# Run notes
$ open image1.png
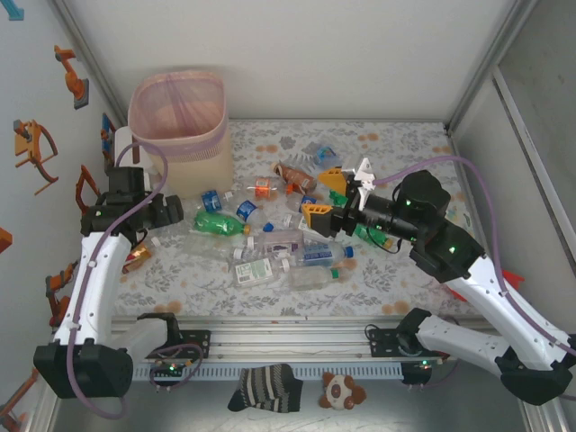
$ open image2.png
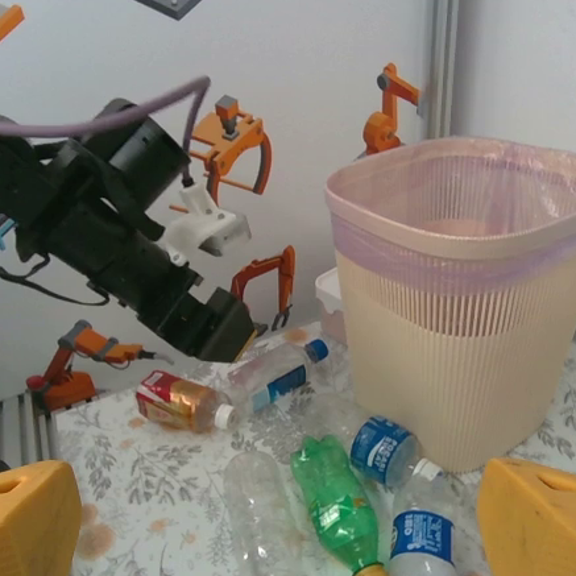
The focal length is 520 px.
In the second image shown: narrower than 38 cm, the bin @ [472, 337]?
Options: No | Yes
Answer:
Yes
